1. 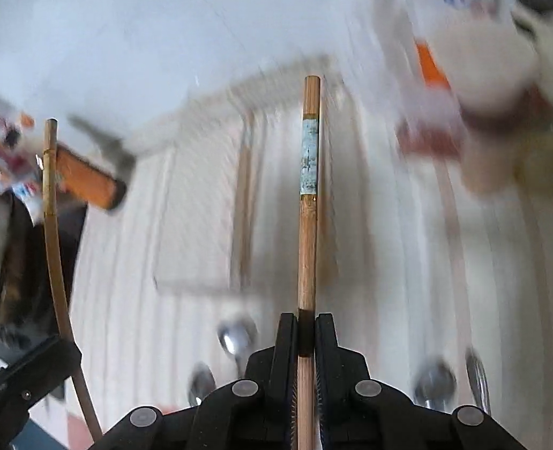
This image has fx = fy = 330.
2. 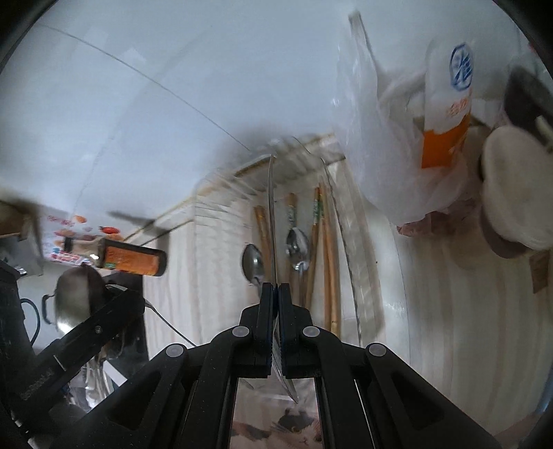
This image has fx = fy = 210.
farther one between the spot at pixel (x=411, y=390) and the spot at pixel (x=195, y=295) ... The spot at pixel (x=195, y=295).
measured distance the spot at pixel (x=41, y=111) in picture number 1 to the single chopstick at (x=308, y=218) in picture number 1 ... 51.5 cm.
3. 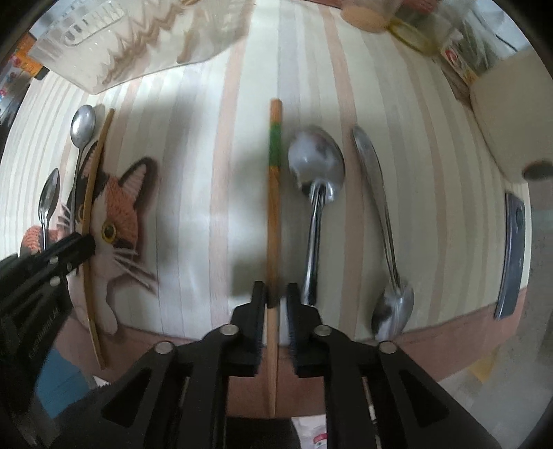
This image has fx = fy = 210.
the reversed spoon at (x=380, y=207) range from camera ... 11.3 cm.
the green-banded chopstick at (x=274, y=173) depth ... 11.1 cm.
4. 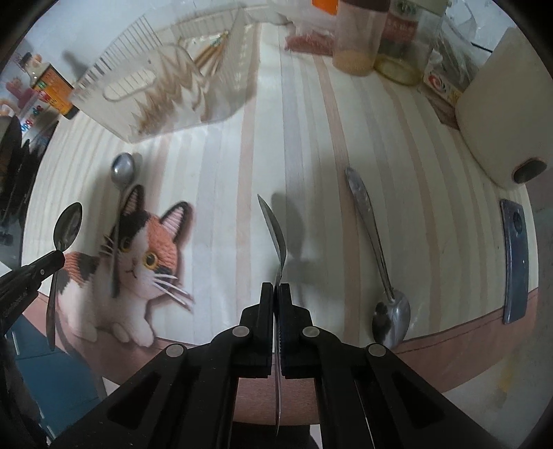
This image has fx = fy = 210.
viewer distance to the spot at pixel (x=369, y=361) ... 6.0 cm.
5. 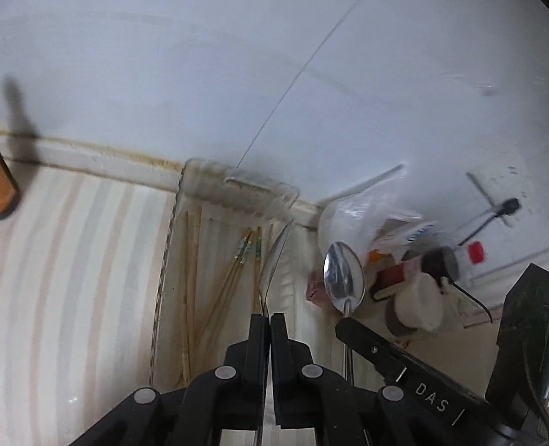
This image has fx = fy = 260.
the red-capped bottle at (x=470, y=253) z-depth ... 28.7 cm.
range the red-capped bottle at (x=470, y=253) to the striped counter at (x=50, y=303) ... 54.7 cm.
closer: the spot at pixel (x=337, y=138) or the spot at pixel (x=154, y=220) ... The spot at pixel (x=337, y=138).
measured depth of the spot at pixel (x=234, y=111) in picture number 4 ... 19.1 cm.
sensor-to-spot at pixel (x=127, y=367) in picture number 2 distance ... 43.5 cm.
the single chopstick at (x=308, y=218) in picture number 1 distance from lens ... 13.7 cm.
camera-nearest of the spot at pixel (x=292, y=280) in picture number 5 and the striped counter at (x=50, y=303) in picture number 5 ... The striped counter at (x=50, y=303) in picture number 5.
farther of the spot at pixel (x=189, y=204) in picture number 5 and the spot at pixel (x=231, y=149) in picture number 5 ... The spot at pixel (x=189, y=204) in picture number 5.
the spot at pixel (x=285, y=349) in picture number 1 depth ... 8.9 cm.
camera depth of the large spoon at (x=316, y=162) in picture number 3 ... 10.7 cm.
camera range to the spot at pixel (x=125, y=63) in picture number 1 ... 34.8 cm.
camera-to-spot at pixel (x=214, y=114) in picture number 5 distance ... 24.0 cm.
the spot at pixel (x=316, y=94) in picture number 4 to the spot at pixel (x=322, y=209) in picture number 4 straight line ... 13.4 cm.
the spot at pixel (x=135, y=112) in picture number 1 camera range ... 44.3 cm.
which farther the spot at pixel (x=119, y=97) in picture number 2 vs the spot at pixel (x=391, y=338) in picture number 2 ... The spot at pixel (x=391, y=338) in picture number 2.
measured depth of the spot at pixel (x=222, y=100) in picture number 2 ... 15.0 cm.
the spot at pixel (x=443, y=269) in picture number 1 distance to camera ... 26.6 cm.
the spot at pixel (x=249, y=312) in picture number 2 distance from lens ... 9.6 cm.
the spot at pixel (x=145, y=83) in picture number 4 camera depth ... 11.7 cm.
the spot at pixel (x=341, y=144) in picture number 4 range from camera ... 17.7 cm.
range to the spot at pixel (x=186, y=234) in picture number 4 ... 17.2 cm.
